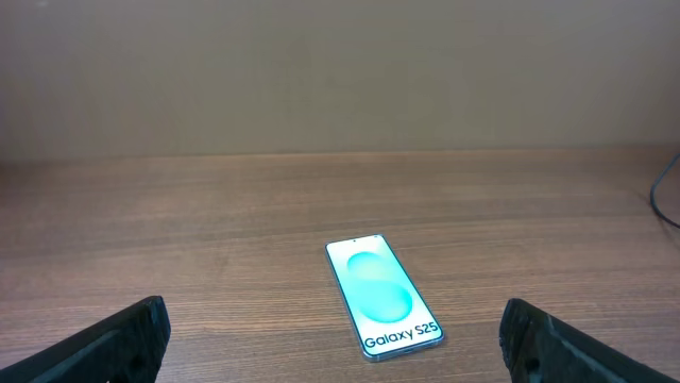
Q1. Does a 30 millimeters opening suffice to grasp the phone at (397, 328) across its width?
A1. No

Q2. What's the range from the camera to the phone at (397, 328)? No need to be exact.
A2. 11 inches

